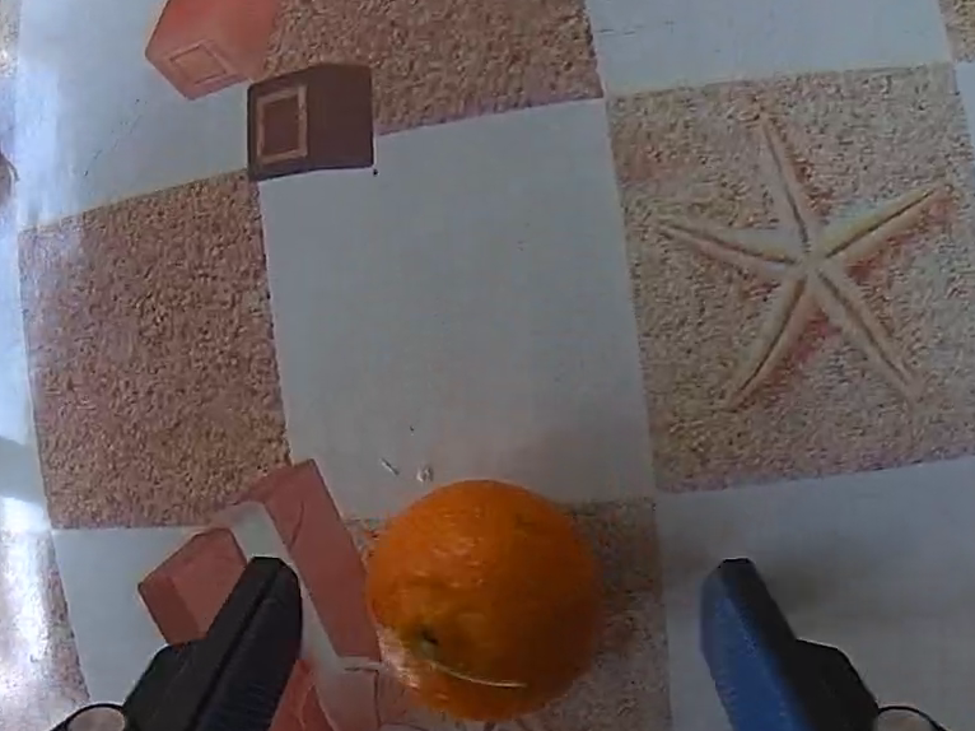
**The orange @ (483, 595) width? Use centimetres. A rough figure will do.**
Width-wise, the orange @ (483, 595) comes in at 4 cm.

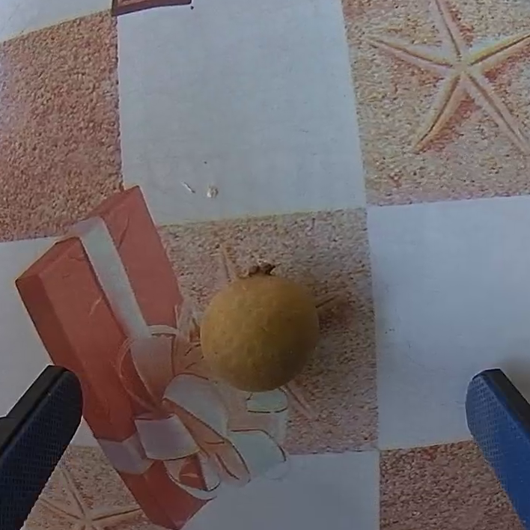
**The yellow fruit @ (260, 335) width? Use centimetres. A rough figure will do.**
Width-wise, the yellow fruit @ (260, 335) comes in at 3 cm.

